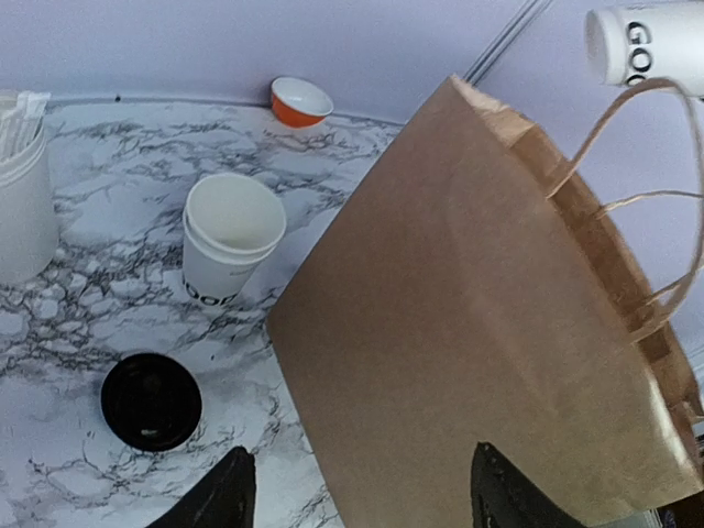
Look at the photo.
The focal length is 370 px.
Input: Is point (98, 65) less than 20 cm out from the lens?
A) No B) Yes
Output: A
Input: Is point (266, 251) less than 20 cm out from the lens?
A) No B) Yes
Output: A
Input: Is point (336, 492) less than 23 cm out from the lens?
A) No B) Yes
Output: A
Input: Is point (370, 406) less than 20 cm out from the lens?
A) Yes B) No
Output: B
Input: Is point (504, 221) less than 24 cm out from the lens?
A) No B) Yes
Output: B
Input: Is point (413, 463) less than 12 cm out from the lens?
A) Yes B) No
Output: B
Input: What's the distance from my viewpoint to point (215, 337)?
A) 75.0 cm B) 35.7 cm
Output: B
